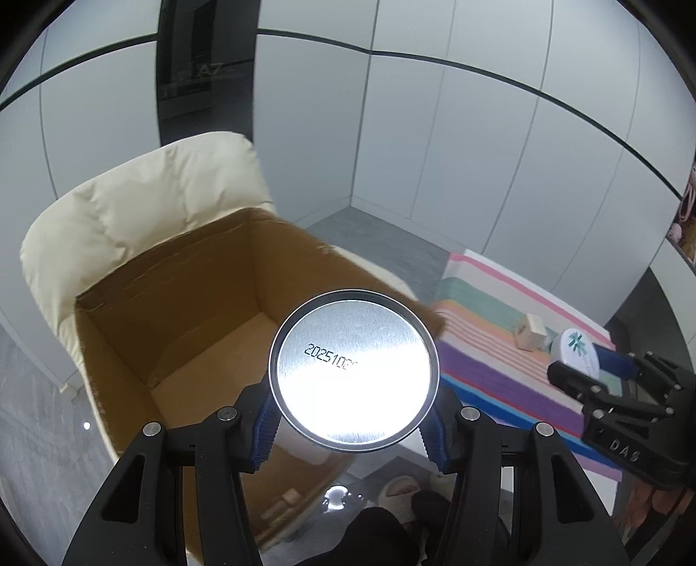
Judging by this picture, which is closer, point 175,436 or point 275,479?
point 175,436

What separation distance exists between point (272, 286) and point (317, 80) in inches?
42.23

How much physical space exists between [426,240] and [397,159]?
50.3 cm

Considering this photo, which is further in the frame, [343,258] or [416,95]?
[416,95]

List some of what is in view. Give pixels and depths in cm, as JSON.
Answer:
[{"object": "open cardboard box", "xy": [173, 313], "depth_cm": 32.7}, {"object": "tin can", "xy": [353, 375], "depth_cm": 8.2}, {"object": "cream armchair", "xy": [143, 200], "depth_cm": 34.4}]

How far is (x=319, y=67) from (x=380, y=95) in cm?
43.3

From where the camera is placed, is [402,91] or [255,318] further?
[402,91]

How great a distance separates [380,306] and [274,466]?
325mm

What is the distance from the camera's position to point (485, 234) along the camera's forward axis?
1270 millimetres

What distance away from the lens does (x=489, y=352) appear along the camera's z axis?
425 mm

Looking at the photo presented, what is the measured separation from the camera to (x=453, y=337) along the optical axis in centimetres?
44.4

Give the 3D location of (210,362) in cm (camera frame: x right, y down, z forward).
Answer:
(-22.4, 11.3, 39.1)

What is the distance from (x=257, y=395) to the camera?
86mm

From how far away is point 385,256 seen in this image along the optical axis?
4.488 feet

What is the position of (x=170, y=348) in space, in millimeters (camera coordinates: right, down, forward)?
(-276, 85, 349)

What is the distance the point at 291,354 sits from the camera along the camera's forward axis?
0.277 feet

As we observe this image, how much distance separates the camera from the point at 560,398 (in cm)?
35.9

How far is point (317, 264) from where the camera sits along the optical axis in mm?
312
